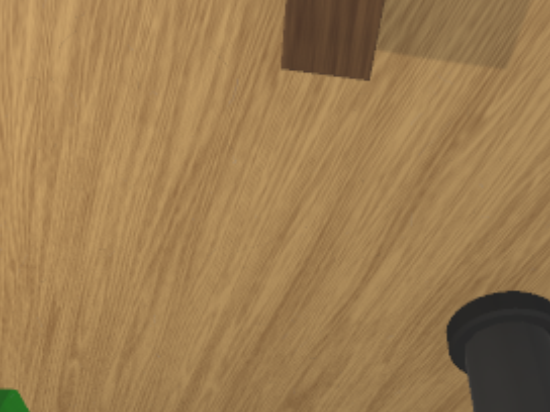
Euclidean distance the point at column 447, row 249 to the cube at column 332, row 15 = 8.0 inches
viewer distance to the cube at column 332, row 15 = 10.0 inches
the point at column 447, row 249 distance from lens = 15.4 inches
